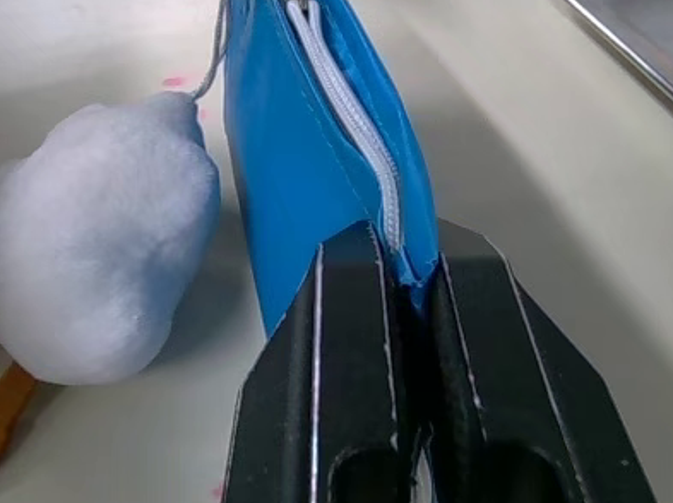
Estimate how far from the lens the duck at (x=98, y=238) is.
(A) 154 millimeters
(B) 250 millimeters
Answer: A
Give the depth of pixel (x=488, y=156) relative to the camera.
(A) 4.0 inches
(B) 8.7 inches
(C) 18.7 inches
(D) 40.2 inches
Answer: B
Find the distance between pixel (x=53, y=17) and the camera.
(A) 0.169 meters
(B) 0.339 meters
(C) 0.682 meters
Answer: B
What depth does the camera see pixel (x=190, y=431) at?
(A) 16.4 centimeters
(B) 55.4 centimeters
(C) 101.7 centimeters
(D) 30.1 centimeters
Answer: A
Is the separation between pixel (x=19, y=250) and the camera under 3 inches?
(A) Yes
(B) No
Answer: B
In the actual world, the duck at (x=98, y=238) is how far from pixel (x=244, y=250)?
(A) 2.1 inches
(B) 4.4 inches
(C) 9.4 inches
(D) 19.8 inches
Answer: A
